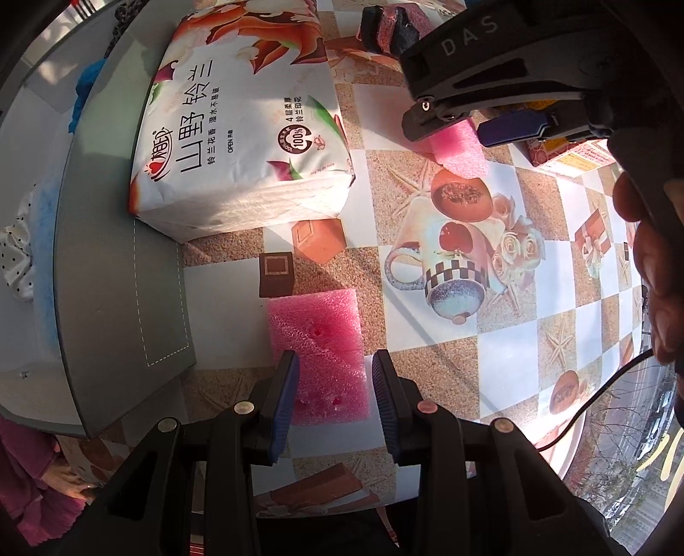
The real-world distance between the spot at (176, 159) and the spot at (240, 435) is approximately 0.096 metres.
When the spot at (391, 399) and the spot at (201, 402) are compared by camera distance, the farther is the spot at (201, 402).
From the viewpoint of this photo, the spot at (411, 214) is 0.151 metres away.
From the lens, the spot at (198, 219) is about 0.100 metres away.
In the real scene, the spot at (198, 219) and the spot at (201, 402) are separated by 0.109 metres, point to point.
